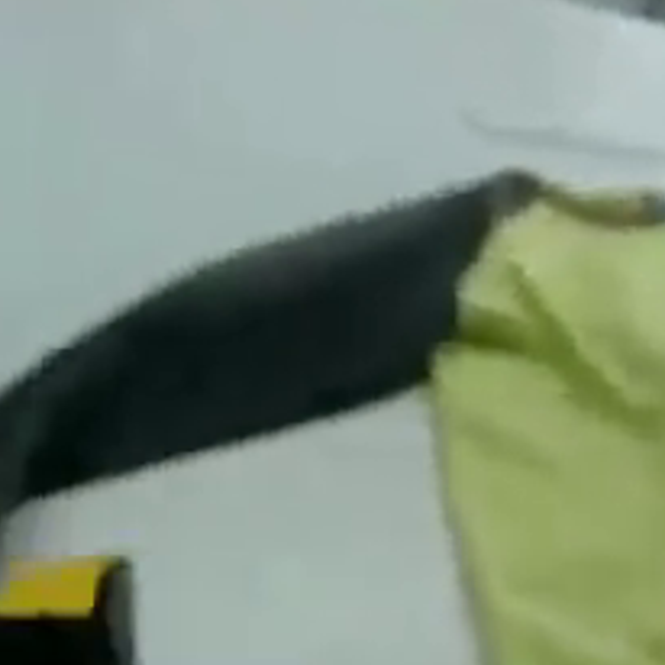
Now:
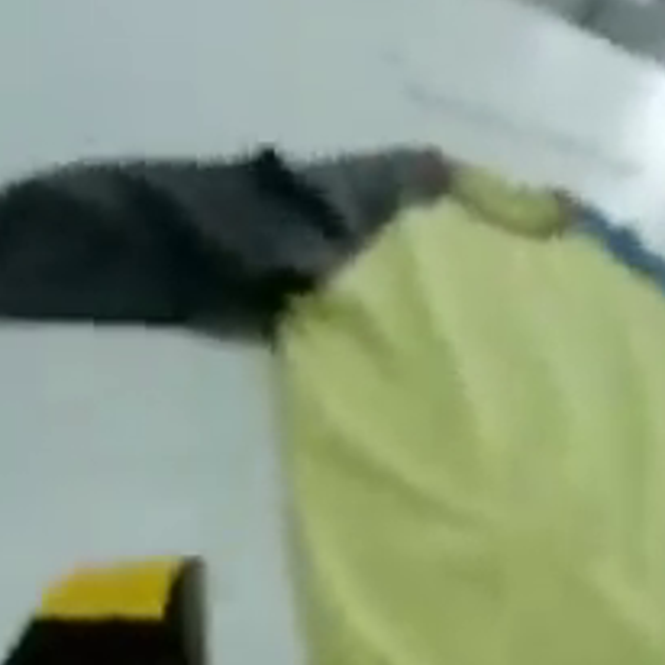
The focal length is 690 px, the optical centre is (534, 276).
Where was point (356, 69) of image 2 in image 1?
[437, 108]
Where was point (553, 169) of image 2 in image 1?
[646, 178]
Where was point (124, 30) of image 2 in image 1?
[196, 111]
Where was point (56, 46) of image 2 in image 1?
[131, 140]
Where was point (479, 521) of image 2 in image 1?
[621, 568]
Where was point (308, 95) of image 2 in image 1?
[393, 146]
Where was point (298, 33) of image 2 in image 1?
[373, 81]
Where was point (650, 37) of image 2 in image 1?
out of view
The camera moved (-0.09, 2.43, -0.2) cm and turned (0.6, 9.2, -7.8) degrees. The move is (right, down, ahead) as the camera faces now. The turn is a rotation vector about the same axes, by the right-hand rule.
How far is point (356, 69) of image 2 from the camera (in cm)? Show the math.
Match in image 1: (437, 108)
Lens distortion: too large to triangulate
Depth by eye ≈ 56.9 cm
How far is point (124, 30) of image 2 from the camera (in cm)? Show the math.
Match in image 1: (196, 111)
Lens distortion: too large to triangulate
Depth by eye ≈ 41.9 cm
